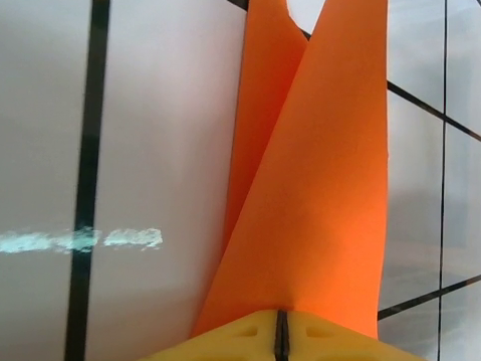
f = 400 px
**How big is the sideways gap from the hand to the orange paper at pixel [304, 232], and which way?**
0.005 metres right.

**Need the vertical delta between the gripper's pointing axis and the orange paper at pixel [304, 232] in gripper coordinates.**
0.019 metres up.

